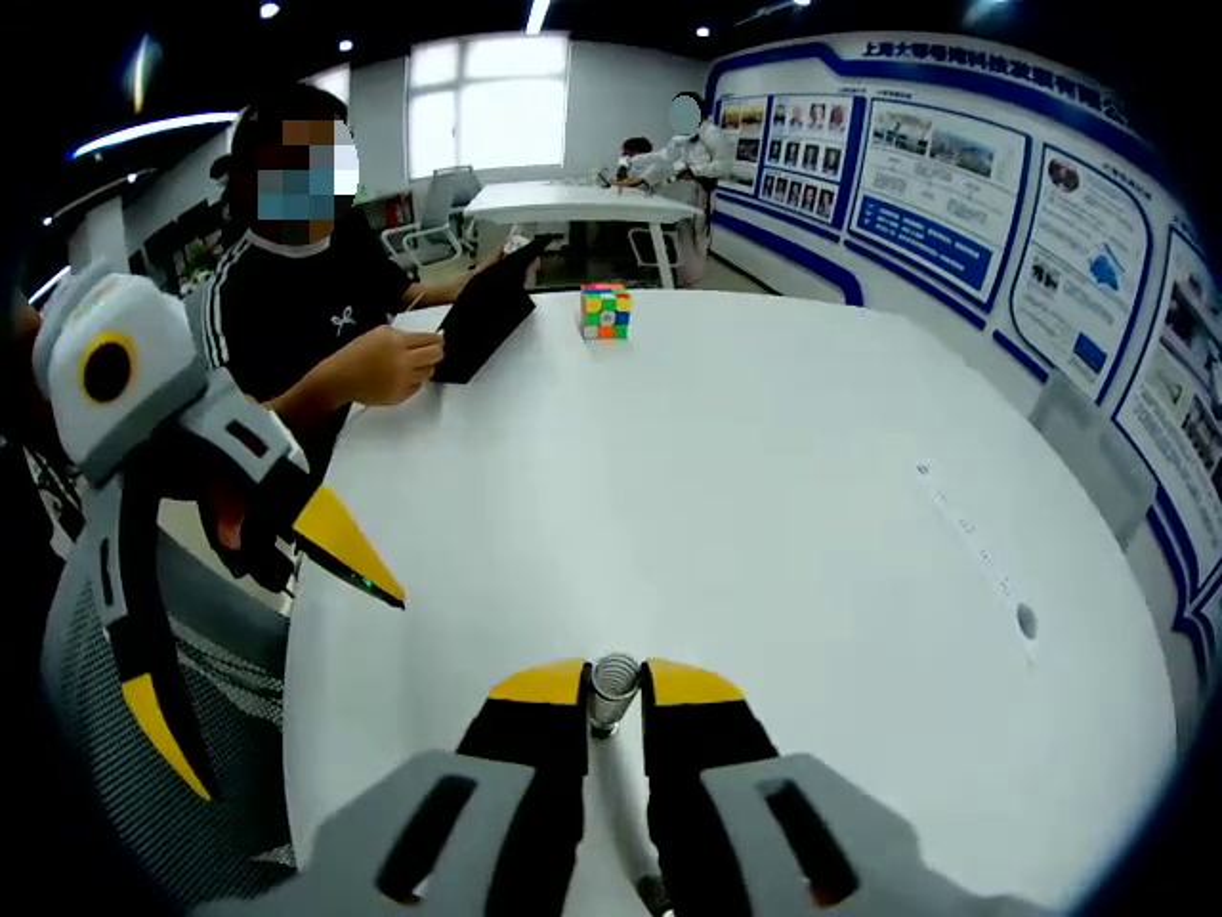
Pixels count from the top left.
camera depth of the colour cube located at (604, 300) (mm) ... 450
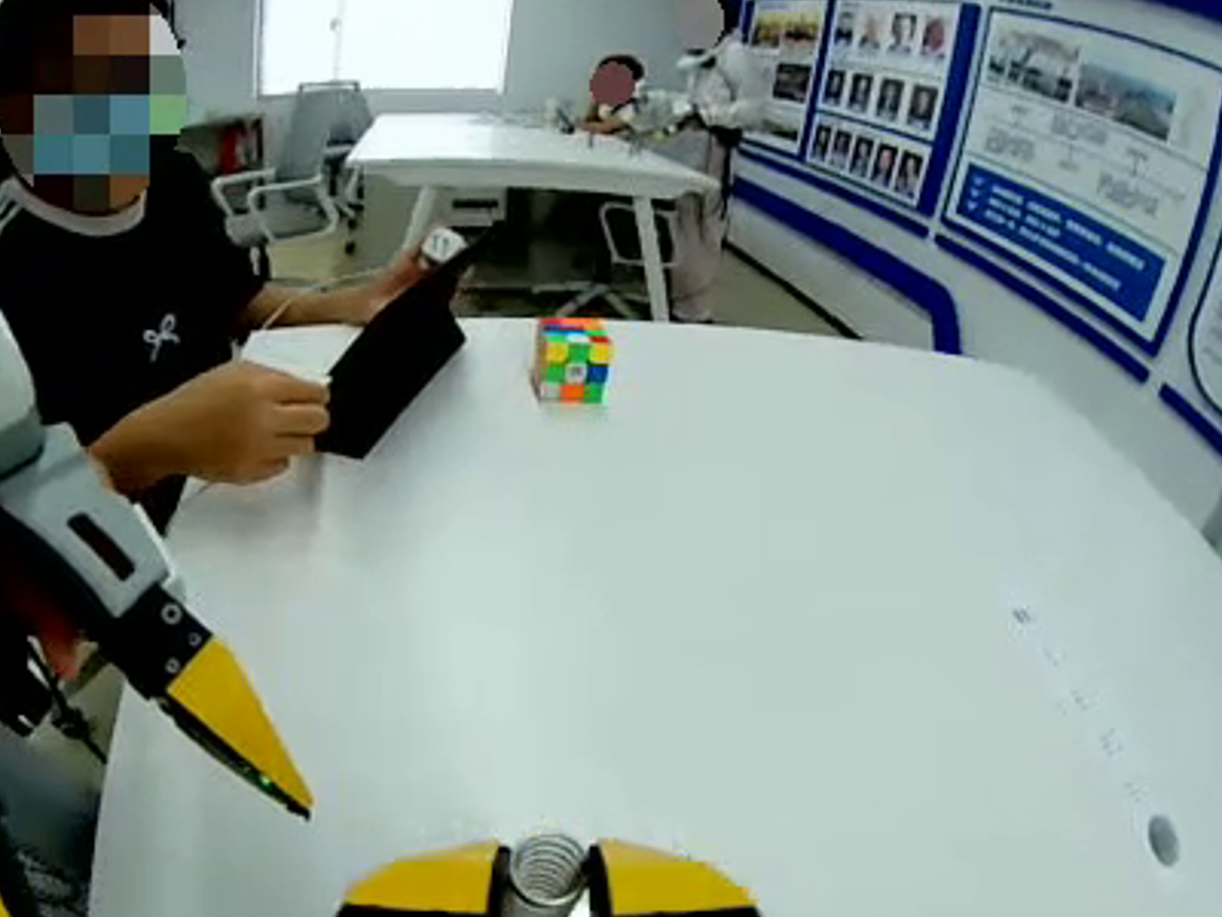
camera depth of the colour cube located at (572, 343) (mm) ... 502
